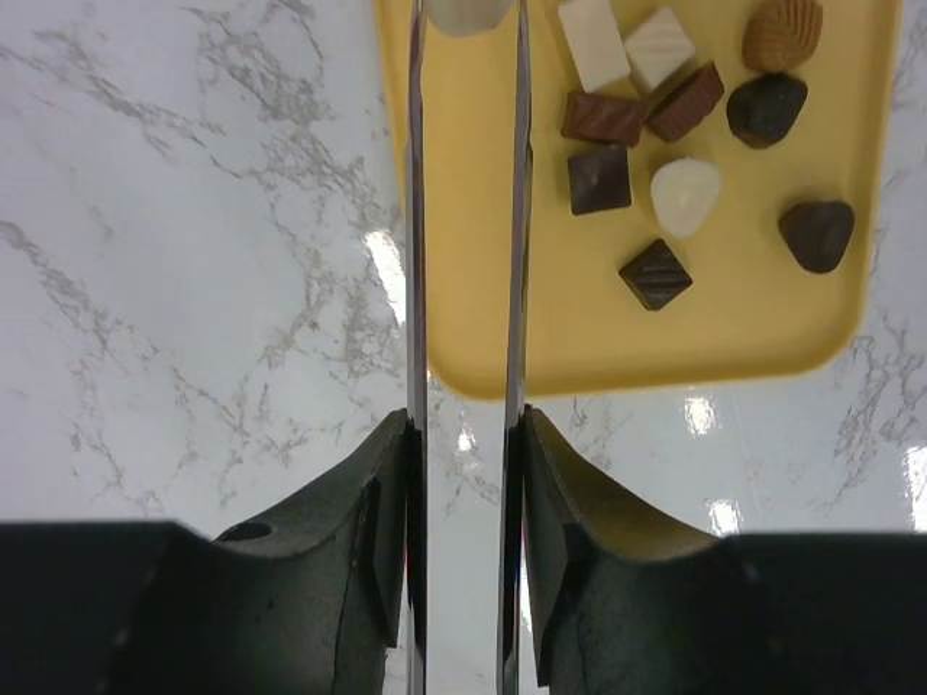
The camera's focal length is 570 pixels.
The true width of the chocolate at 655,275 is 0.025 m.
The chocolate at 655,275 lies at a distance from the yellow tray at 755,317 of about 0.063 m.
